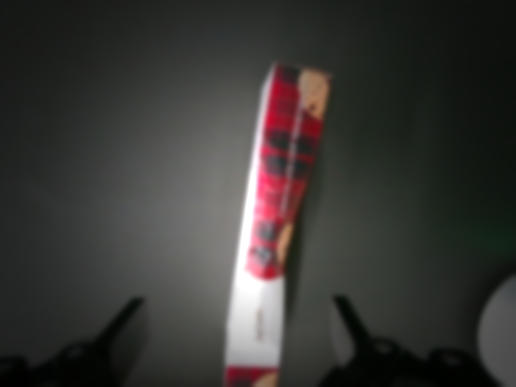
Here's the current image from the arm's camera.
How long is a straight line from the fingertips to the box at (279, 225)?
About 3 inches.
